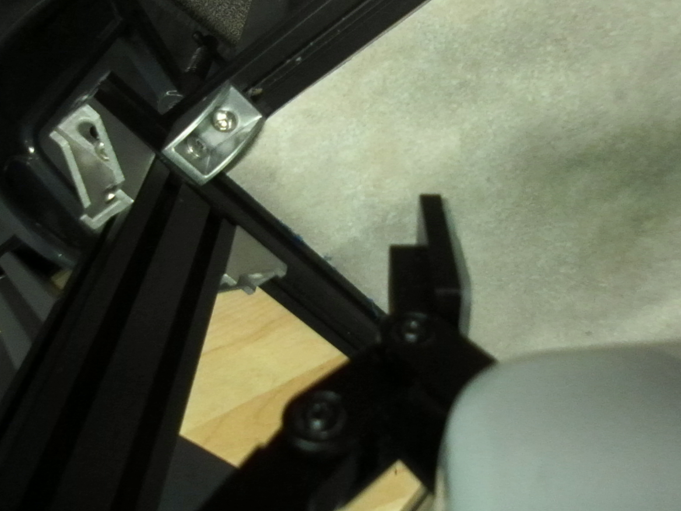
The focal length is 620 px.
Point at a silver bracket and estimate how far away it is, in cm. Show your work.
Location: (218, 128)
Opposite edges: (178, 167), (247, 100)
Size in pixels = √((247 - 178)² + (167 - 100)²) = 96 px
Physical size ≈ 3.4 cm
Depth = focal length · physical size / size in pixels = 620 · 3.4 / 96 = 22.0 cm
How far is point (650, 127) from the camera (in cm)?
23.5
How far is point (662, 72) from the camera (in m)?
0.22
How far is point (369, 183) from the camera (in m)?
0.25
